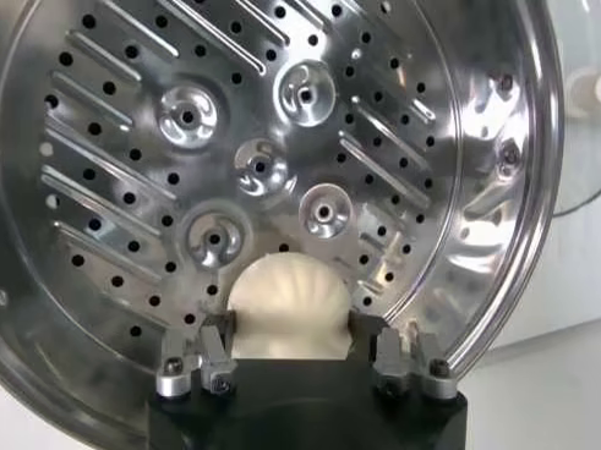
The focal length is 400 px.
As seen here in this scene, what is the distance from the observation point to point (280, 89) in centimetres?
23.8

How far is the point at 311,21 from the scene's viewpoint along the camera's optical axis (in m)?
0.23

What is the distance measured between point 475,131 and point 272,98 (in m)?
0.14

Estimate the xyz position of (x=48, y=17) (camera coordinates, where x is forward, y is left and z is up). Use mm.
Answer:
(187, 123, 101)

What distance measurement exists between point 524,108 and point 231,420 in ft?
0.72

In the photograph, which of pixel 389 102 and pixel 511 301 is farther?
pixel 389 102

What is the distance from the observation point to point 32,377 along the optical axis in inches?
6.20

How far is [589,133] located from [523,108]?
0.37m

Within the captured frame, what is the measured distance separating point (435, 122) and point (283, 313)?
16.3cm

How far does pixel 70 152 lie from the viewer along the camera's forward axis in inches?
8.15

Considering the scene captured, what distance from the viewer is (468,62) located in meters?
0.25

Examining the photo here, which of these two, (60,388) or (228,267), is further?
(228,267)

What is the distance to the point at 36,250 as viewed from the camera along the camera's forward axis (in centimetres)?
19.9

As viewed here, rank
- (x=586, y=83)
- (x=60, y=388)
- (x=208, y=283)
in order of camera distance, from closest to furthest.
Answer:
(x=60, y=388) < (x=208, y=283) < (x=586, y=83)

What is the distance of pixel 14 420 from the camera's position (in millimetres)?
355

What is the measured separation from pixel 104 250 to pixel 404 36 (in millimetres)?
225

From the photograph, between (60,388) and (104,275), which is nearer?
(60,388)

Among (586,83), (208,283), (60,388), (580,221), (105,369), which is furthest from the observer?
(580,221)

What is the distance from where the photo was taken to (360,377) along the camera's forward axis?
0.523 ft

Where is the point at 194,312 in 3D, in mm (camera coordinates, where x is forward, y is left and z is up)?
(248, 68, -55)

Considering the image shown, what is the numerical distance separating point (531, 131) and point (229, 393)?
0.679 ft

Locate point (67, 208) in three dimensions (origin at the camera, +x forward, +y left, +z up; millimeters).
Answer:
(211, 128, 9)

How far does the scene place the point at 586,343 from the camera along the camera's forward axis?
56.3 centimetres
